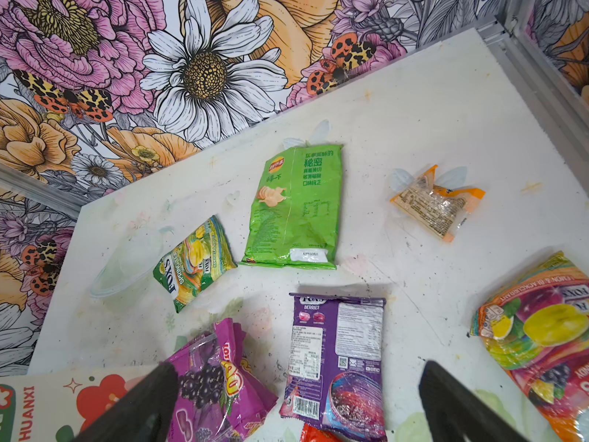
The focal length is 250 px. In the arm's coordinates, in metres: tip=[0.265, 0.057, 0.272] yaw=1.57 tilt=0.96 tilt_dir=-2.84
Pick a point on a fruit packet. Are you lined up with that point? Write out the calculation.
Fruit packet: pixel (563, 344)
Spot straight below the gripper: (374, 360)
Offset right in the picture ≈ 0.176 m
Offset up in the picture ≈ 0.012 m
Picture right, in the arm's axes = (cos(yaw), sin(yaw)) = (cos(1.57), sin(1.57)) = (0.001, 1.000)
Picture up, in the arm's axes = (-sin(yaw), cos(yaw)) = (-1.000, 0.001)
Move = offset right × picture right + offset up × picture up = 0.176 × (0.001, 1.000) + 0.012 × (-1.000, 0.001) = (-0.012, 0.176) m
Target = tip + move = (0.265, 0.057) + (-0.012, 0.176) = (0.253, 0.233) m
Length of the move = √((-0.012)² + 0.176²) = 0.176 m
Lined up (within 0.02 m)? 0.176 ≥ 0.02, so no
